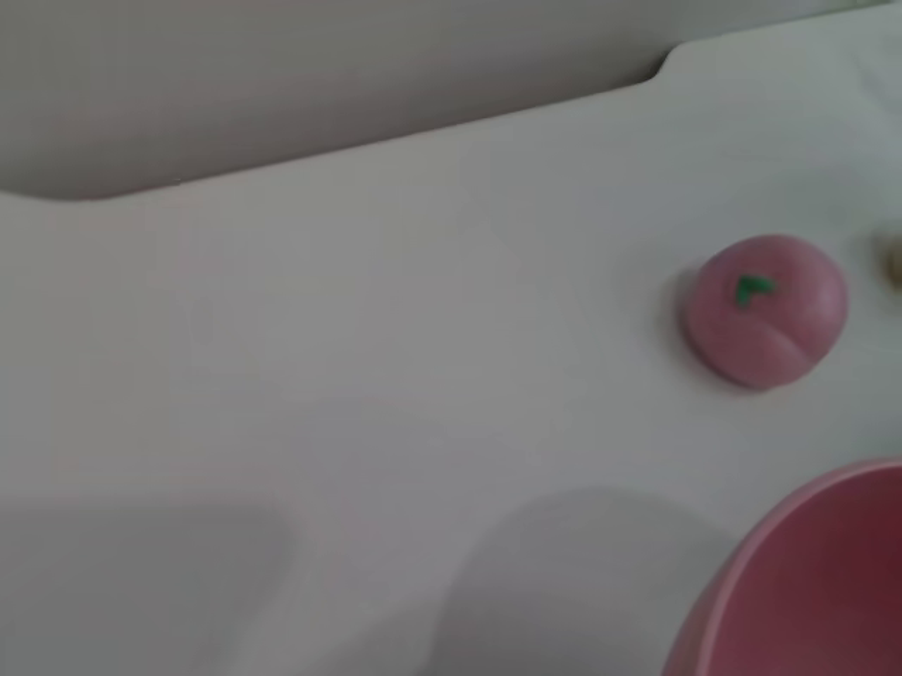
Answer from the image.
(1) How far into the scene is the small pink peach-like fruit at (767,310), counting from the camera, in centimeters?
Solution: 34.7 cm.
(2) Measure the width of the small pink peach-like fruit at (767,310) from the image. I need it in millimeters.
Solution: 65 mm.
